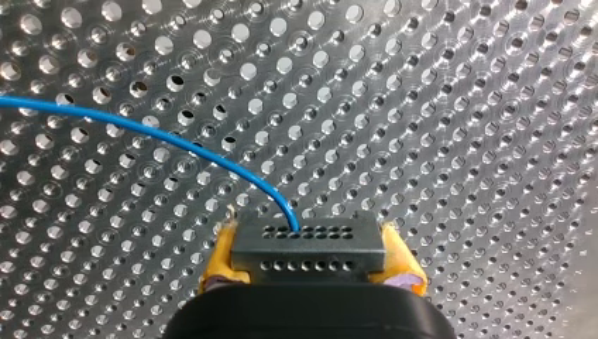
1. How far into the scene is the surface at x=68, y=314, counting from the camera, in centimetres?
about 30.6 centimetres
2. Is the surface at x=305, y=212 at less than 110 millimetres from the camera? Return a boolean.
false
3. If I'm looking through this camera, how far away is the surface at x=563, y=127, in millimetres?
about 271 millimetres
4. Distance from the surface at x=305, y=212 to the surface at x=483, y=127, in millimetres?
about 124 millimetres
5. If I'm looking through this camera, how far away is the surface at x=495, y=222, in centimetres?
about 30.5 centimetres
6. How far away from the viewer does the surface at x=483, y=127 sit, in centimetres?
about 26.5 centimetres
